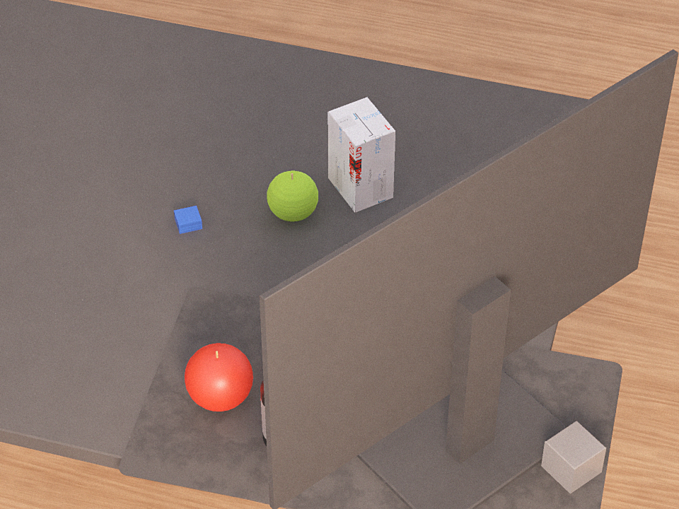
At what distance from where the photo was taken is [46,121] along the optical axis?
244.8 centimetres

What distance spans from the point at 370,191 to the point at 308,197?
0.297ft

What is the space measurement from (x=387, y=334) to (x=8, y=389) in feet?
1.859

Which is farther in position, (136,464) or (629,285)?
(629,285)

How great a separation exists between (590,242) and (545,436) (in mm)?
250

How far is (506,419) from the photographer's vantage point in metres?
2.076

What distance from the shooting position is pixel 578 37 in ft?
11.981

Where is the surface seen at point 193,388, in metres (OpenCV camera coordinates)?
(-0.174, 0.160, 2.056)

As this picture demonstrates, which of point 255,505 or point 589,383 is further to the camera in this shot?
point 255,505

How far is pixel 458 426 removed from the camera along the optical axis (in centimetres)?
198.6

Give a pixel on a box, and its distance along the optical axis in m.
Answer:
(361,154), 2.251 m

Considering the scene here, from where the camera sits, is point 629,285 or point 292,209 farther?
point 629,285

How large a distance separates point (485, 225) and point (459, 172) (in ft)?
1.937

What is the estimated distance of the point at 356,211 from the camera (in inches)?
91.53

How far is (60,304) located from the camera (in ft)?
7.265

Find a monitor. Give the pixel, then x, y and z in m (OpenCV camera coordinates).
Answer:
(458, 308), at (0.128, 0.058, 1.852)

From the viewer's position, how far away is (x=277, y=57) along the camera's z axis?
254.2cm

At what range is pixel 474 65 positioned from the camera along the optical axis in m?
3.592

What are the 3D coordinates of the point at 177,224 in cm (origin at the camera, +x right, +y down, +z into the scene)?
(-21.6, -4.0, 230.3)
